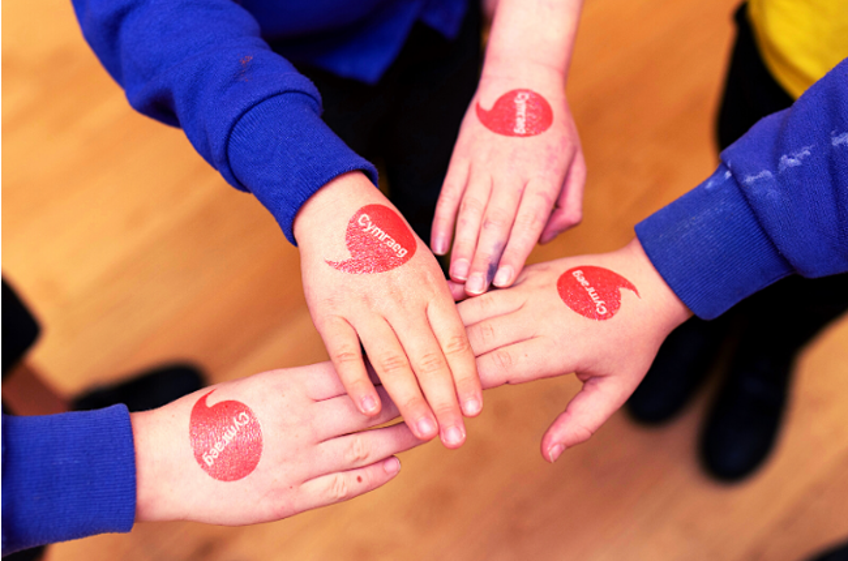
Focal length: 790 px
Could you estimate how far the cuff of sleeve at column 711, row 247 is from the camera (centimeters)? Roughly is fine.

45

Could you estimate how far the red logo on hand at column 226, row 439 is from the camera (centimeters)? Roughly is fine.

43

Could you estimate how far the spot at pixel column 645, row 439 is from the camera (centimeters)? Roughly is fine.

66

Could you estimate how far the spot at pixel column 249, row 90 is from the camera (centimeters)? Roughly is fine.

43

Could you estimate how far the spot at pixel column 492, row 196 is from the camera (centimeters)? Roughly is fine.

49

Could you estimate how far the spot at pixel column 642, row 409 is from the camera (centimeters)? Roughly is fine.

66

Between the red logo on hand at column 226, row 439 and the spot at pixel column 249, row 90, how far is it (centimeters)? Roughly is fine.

19

